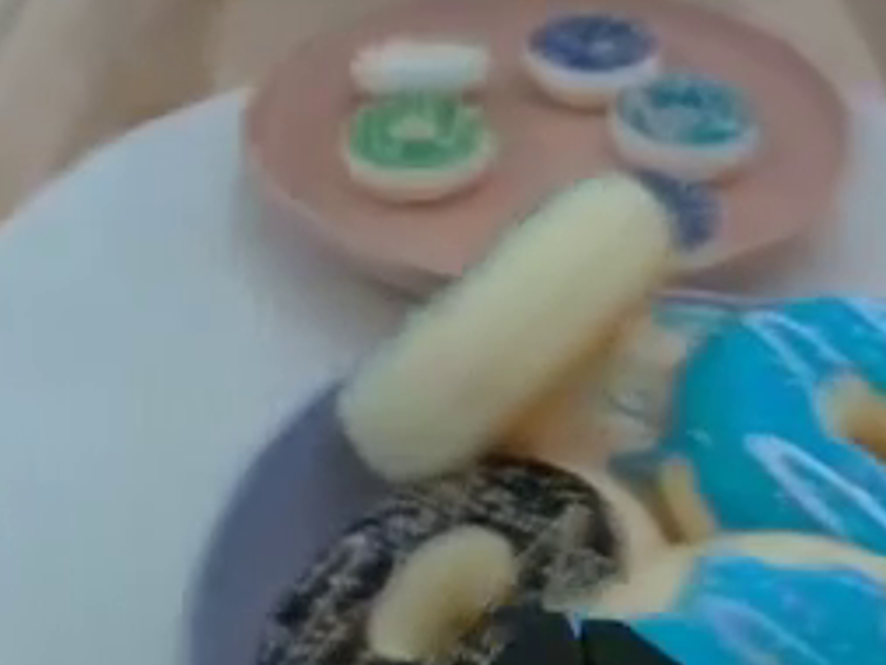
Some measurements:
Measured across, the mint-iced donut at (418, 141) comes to 5 centimetres.
